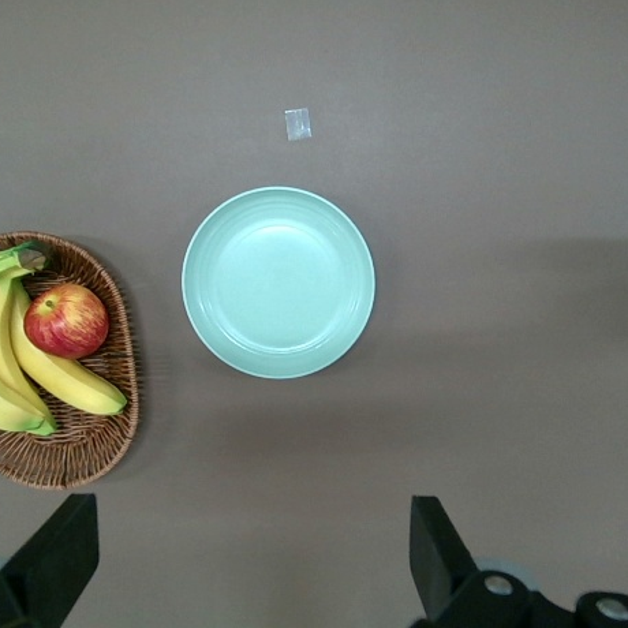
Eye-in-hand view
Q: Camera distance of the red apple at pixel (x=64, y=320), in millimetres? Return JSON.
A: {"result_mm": 520}
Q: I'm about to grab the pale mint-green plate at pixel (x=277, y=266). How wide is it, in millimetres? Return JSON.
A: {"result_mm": 198}
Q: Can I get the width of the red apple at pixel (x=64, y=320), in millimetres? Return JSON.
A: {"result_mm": 79}
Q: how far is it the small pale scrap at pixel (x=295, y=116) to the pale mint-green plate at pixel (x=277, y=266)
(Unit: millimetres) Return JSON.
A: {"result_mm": 155}
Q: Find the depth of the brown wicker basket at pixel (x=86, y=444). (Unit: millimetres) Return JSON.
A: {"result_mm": 590}
